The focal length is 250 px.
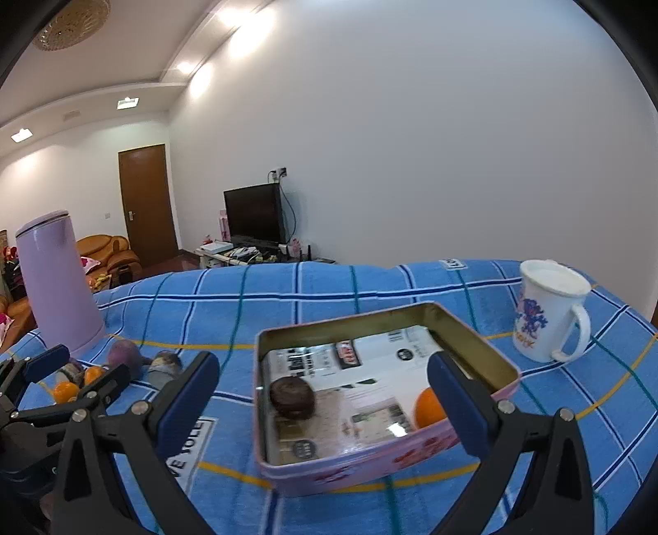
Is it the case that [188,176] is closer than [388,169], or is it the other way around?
[388,169]

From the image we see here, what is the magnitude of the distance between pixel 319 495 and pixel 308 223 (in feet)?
5.60

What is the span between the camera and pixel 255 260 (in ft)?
5.81

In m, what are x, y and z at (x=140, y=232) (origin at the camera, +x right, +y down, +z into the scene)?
(-3.120, -0.848, 3.468)

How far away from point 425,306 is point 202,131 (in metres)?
3.29

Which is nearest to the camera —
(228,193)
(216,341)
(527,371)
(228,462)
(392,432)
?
(228,462)

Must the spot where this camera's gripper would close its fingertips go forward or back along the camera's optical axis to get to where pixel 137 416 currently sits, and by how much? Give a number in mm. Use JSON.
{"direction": "back", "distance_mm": 75}

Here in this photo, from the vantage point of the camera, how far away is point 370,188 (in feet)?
4.35

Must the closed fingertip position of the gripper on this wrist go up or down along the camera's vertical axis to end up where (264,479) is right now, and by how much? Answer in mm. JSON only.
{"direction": "down", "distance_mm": 104}

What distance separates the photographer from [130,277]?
8.595 ft

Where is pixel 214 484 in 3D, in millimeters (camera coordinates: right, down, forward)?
(-76, 143, 122)

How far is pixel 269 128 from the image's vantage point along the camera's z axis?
5.563 feet

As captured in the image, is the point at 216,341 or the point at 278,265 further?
the point at 278,265

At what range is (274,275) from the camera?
13.97 inches

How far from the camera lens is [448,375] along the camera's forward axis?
8.4cm

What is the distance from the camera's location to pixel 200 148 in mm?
2589

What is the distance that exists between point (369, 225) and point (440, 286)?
1154mm

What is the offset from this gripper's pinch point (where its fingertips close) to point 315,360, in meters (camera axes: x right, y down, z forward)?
(-0.007, 0.046, 0.126)

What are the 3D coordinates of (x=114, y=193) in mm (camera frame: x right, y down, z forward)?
(-3447, -1477, 2940)

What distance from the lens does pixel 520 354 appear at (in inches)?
8.72

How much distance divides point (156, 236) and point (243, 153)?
279.2 centimetres

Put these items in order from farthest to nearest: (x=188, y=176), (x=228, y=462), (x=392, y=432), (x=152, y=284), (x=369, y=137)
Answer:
(x=188, y=176) > (x=369, y=137) > (x=152, y=284) > (x=392, y=432) > (x=228, y=462)

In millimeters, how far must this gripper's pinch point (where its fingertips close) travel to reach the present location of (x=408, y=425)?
114

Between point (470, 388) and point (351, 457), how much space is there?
81 millimetres

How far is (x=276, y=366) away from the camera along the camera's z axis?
0.803 feet

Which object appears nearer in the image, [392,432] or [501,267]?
[392,432]

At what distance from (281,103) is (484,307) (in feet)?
6.28
